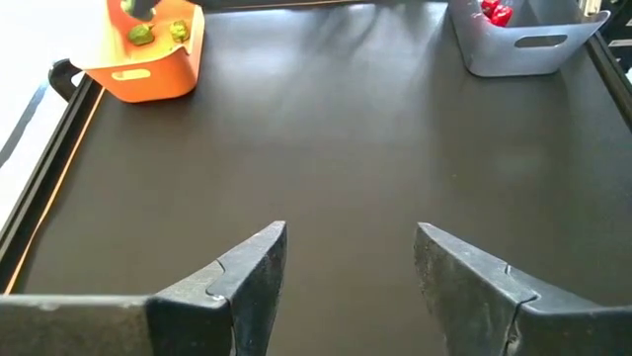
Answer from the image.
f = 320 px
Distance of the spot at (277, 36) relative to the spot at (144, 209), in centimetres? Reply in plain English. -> Somewhere around 32.5 cm.
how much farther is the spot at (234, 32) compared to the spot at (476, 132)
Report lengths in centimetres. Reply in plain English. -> 12.7 cm.
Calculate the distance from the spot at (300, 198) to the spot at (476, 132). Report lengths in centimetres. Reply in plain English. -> The distance is about 23.0 cm.
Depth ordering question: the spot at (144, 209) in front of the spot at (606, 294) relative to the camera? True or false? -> False
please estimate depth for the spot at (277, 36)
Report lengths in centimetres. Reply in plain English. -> Somewhere near 50.5 cm.
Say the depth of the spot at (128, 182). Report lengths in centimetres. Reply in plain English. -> About 39.4 cm.
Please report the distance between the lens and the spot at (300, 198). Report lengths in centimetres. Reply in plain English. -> 36.5 cm.
